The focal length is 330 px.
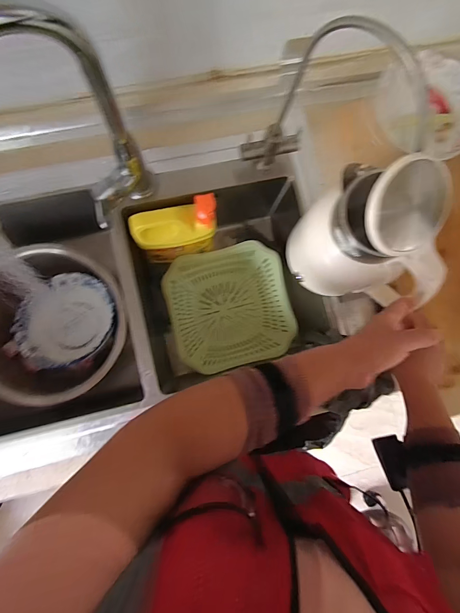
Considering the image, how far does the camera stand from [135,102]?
55.4 cm

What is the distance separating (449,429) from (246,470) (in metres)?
0.270

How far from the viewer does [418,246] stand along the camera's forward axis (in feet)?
1.230

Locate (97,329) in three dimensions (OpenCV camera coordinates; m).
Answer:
(-0.270, 0.046, 0.681)

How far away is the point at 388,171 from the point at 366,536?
0.339 meters

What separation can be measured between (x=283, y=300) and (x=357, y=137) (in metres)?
0.334

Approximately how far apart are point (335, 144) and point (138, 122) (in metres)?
0.356

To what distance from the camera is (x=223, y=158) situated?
0.627m

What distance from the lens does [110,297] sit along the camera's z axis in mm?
654

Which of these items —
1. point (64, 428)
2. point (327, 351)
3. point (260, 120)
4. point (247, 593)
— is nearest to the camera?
point (247, 593)

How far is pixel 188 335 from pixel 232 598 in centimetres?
55.8

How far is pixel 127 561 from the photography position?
21.0cm

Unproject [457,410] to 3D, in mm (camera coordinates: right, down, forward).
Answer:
(411, 187, 602)

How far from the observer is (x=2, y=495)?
539 mm

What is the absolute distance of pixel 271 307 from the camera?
0.750m

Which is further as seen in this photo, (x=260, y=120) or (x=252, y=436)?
(x=260, y=120)

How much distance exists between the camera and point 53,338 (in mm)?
643

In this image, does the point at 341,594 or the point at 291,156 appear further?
the point at 291,156

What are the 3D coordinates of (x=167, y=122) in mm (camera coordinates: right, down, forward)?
(-113, -331, 601)

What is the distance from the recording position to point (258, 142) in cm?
54.6

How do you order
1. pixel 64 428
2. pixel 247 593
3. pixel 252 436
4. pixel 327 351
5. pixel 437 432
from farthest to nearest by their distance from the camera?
pixel 64 428 → pixel 437 432 → pixel 327 351 → pixel 252 436 → pixel 247 593

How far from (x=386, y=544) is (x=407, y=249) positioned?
0.963 feet
